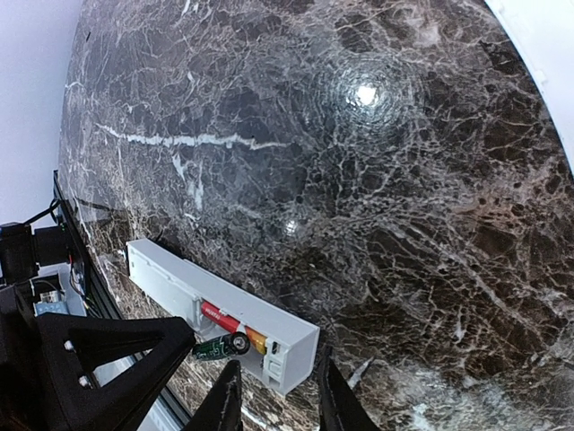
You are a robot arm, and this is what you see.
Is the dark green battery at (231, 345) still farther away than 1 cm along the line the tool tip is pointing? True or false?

true

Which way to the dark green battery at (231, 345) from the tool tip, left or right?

Left for the dark green battery at (231, 345).

